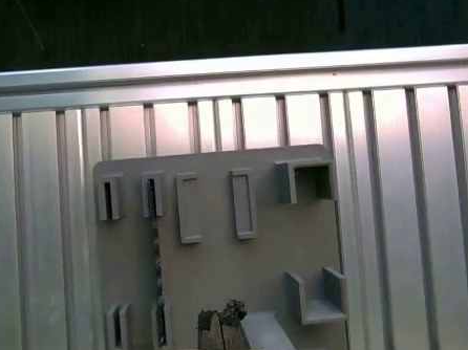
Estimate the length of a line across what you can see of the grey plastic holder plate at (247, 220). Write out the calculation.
Real size ≈ 20.5 cm
Edges: (101, 270), (337, 252)
Size in pixels = √((337 − 101)² + (270 − 252)²) = 237 px
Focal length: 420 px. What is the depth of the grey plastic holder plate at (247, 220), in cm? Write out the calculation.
Distance from the camera = focal length × real size / size in pixels = 420 × 20.5 / 237 = 36.3 cm
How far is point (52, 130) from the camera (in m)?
0.37
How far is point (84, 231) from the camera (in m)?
0.36
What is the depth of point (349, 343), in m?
0.36
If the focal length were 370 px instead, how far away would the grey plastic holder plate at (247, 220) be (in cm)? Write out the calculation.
Distance from the camera = focal length × real size / size in pixels = 370 × 20.5 / 237 = 32.0 cm
